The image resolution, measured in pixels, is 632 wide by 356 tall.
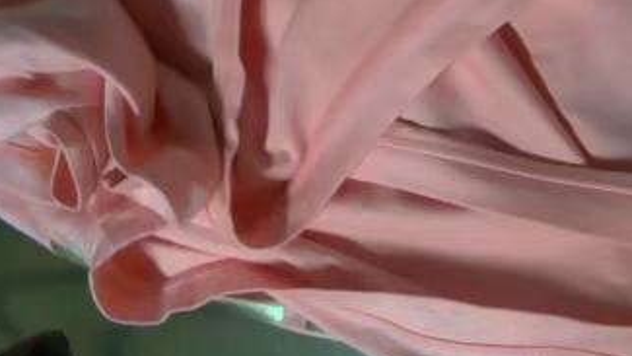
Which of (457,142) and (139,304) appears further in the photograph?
(139,304)

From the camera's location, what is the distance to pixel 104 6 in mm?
238

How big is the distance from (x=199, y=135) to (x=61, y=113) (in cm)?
4.9

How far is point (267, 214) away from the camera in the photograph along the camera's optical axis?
24.4 cm

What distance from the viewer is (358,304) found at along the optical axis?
22.7 centimetres

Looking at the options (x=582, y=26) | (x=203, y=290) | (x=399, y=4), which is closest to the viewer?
(x=582, y=26)

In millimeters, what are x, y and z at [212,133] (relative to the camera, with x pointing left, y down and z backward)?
(38, -17, -246)

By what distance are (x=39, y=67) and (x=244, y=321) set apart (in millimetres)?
135

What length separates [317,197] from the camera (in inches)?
8.80

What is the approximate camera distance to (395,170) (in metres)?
0.212

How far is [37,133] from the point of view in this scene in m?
0.243

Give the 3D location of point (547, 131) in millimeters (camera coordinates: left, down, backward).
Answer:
(-72, -15, -190)

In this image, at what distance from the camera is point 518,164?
0.633 ft

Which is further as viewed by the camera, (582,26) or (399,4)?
(399,4)

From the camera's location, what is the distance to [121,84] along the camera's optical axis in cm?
22.7

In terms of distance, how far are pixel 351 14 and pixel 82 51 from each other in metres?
0.093

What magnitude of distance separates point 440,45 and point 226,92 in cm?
8.6

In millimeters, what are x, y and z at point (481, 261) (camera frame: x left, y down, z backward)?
(-55, 28, -206)

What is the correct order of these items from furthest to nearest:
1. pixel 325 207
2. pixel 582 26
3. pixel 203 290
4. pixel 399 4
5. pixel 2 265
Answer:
pixel 2 265
pixel 203 290
pixel 325 207
pixel 399 4
pixel 582 26

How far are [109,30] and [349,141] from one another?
0.318 ft

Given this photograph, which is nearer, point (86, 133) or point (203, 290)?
point (86, 133)

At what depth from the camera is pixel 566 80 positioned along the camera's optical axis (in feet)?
0.615

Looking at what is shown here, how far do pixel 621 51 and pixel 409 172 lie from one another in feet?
0.250
